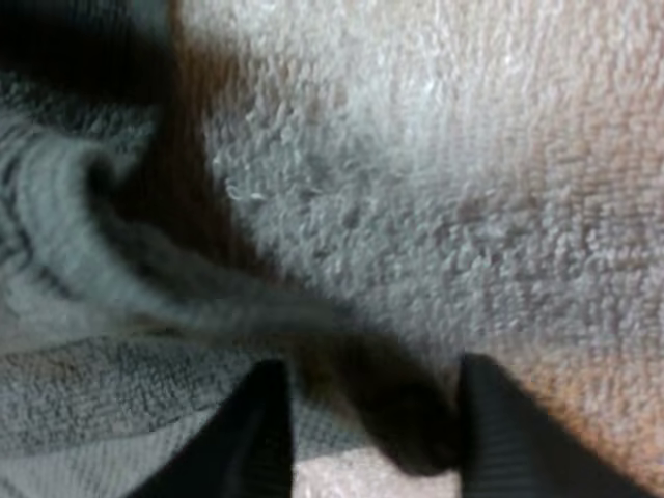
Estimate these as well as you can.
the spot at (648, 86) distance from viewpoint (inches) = 4
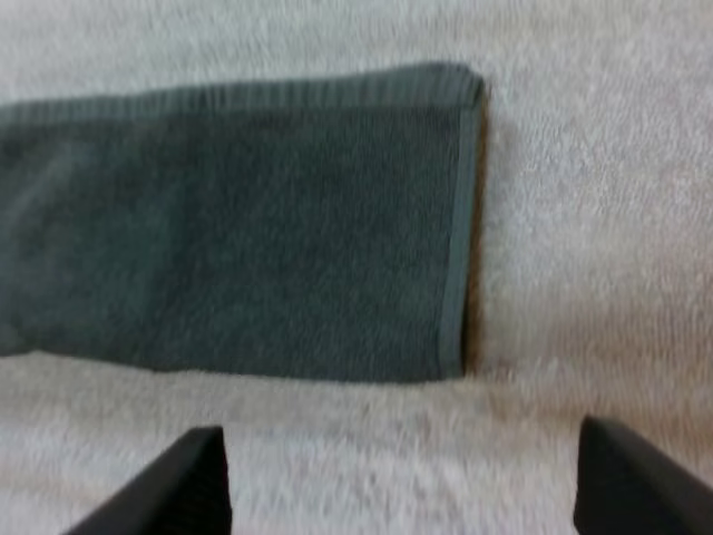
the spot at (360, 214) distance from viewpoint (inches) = 12
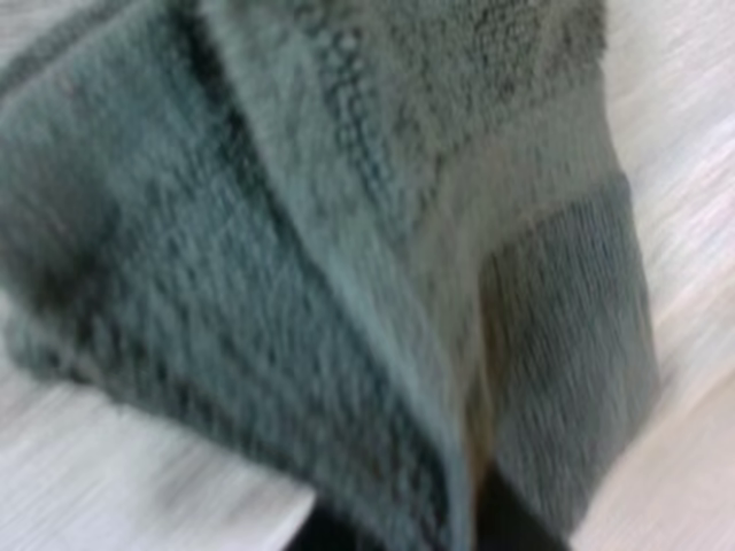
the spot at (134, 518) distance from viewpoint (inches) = 6
